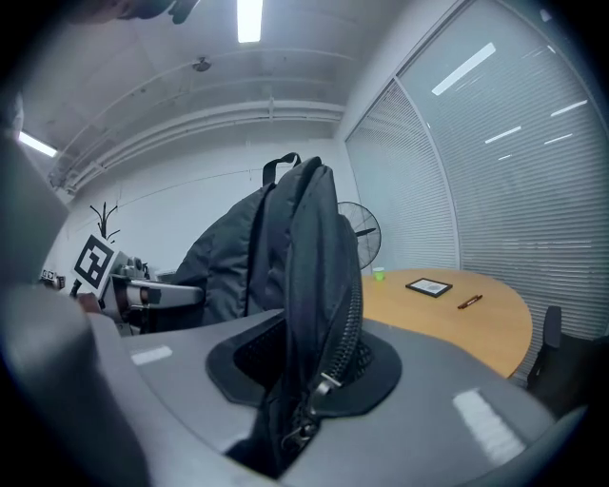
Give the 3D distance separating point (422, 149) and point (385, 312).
1.16 m

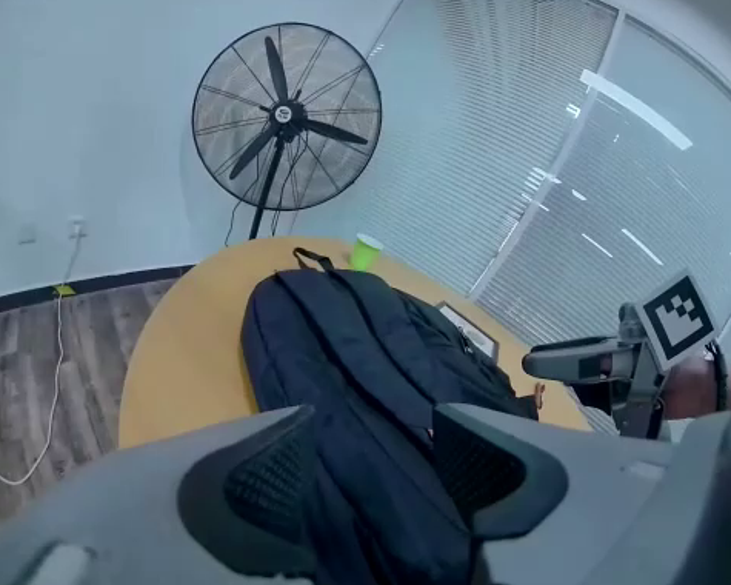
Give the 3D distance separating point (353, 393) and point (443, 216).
0.90 m

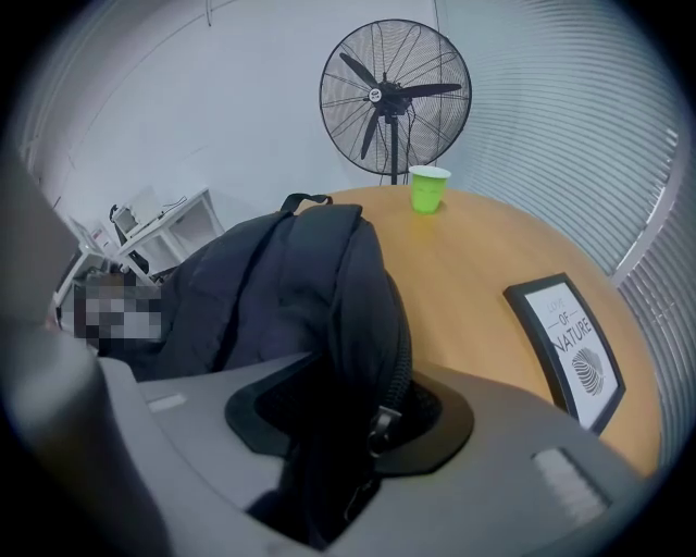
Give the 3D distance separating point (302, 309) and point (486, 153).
0.92 m

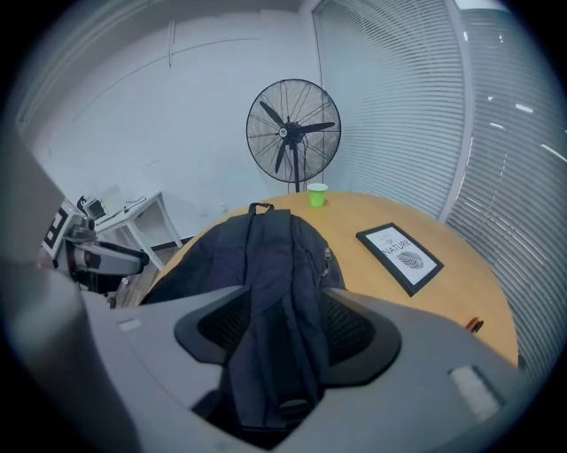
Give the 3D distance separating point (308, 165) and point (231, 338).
1.10 m

